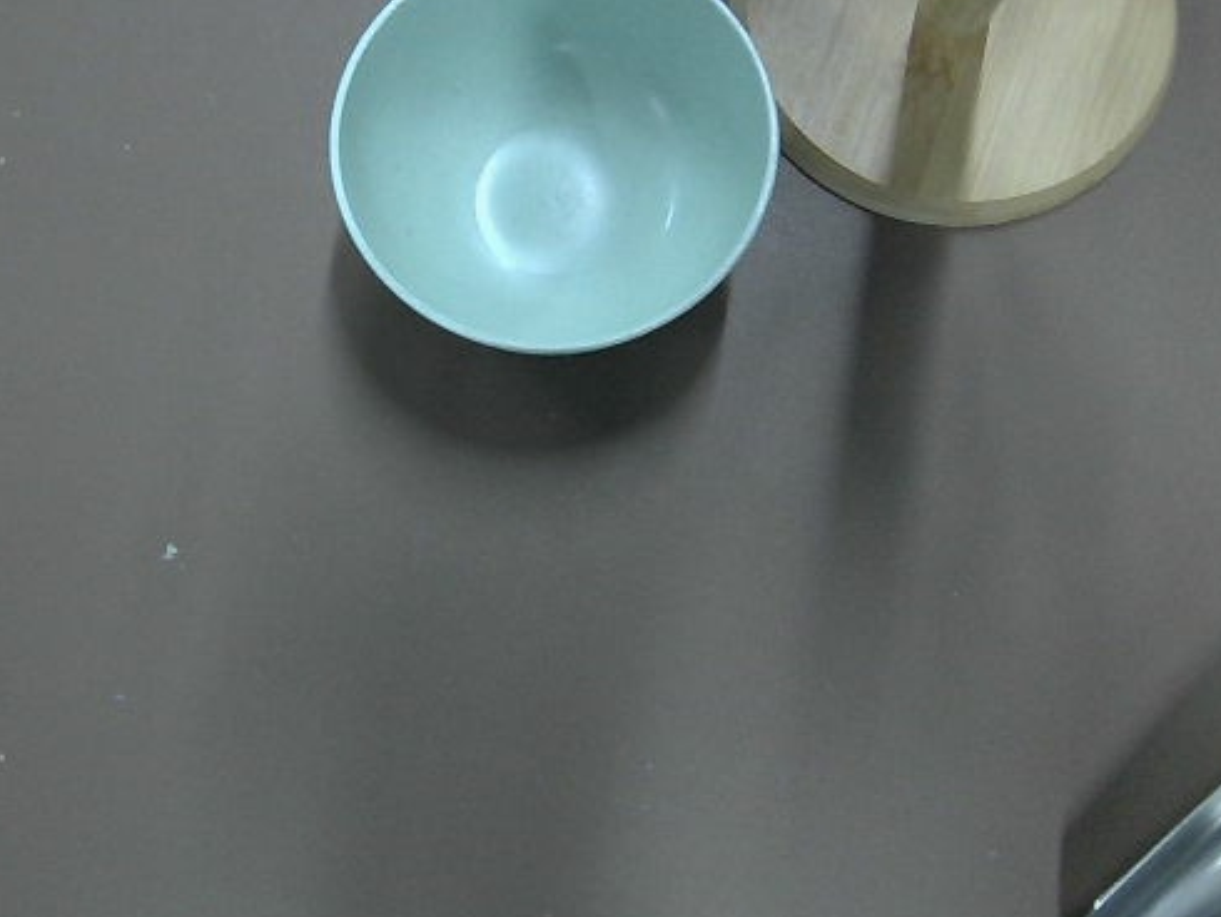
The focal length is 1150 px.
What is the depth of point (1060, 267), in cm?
38.1
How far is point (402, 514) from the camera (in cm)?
38.0
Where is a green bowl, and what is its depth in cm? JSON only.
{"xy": [554, 125], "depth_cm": 39.2}
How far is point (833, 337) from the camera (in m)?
0.382
